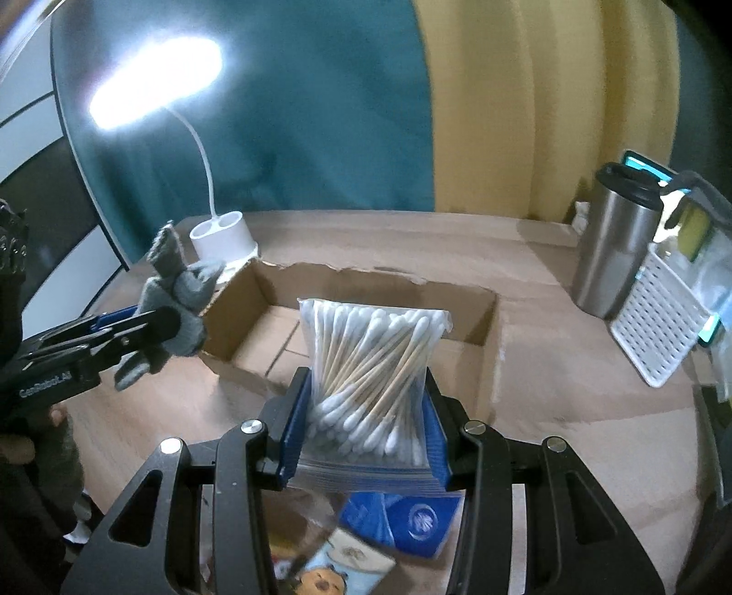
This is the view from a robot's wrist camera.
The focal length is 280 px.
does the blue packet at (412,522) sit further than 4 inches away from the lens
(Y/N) Y.
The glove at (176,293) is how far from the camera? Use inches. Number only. 5.7
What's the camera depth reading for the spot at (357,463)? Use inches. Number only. 4.0
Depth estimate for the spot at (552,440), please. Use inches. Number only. 2.6
